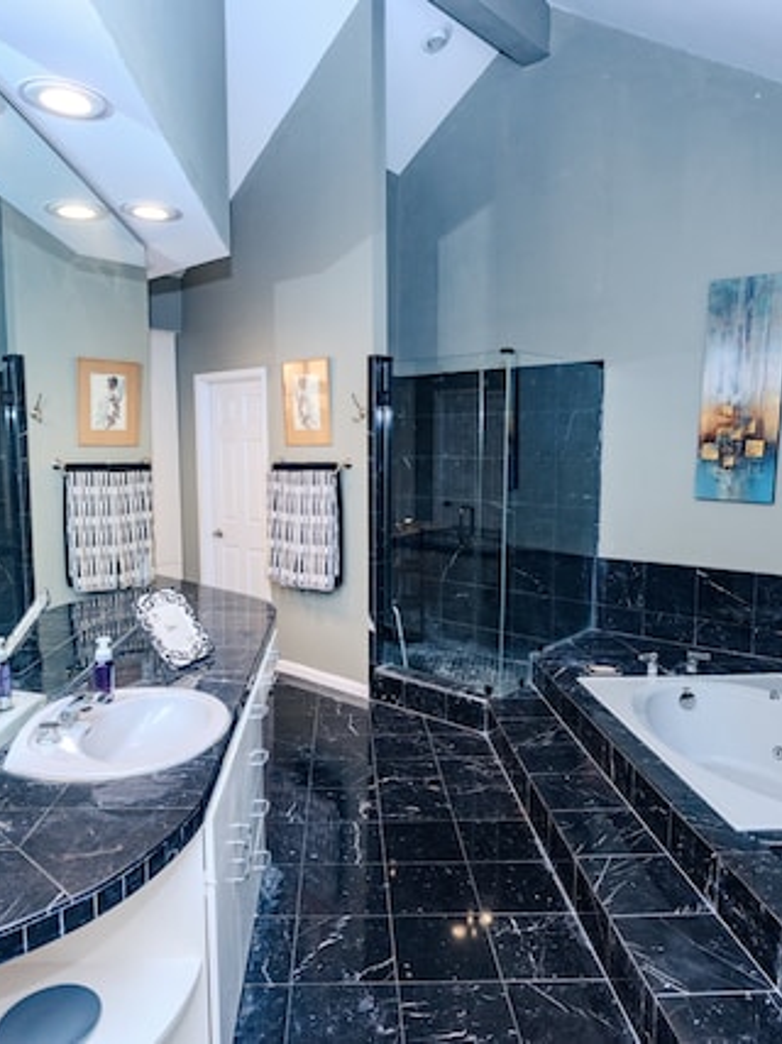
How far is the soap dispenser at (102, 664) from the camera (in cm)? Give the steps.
Edge pixels: (103, 635), (102, 701)
Actual span ≈ 19.1 cm
Span in the image = sqrt((103 - 102)^2 + (701 - 635)^2) = 66 px
Focal length ≈ 700 px
Depth = focal length * actual span / span in the image = 700 * 19.1 / 66 = 202.6 cm
